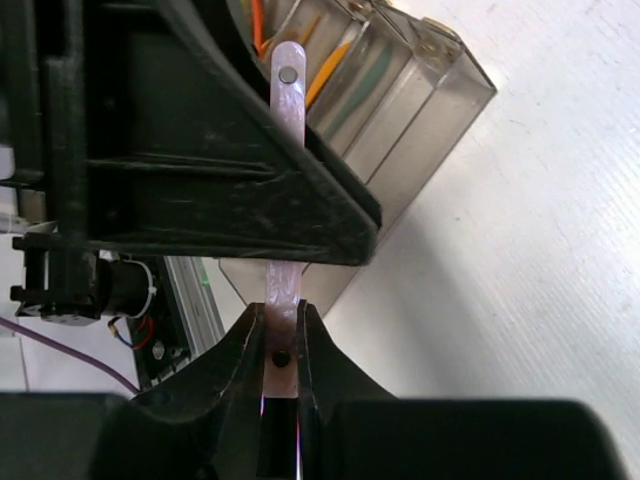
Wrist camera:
Question: How far is the spot at pixel (201, 62) from me, looking through this camera? Give it in cm. Answer in JSON.
Answer: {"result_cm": 11.7}

Question: Depth-wise, which is further back, the spot at pixel (444, 197) or the spot at pixel (280, 75)? Answer in JSON.
Answer: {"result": "spot at pixel (444, 197)"}

Question: depth of the spot at pixel (190, 404)
Give it in cm. Answer in JSON.
Answer: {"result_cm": 6.8}

Question: i need the depth for the spot at pixel (65, 68)
Give it in cm. Answer in JSON.
Answer: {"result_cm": 11.7}

Question: Need to know if the spot at pixel (221, 330) is further from the camera than the spot at pixel (152, 11). Answer in JSON.
Answer: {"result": true}

Question: Estimate the distance that separates the spot at pixel (190, 404) and the spot at pixel (221, 330). Give it in cm. Answer in JSON.
Answer: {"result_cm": 39.5}

Question: Find the real distance, not the image one, between the spot at pixel (444, 197) and the spot at pixel (65, 68). Give it in cm. Answer in JSON.
Answer: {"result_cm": 26.1}

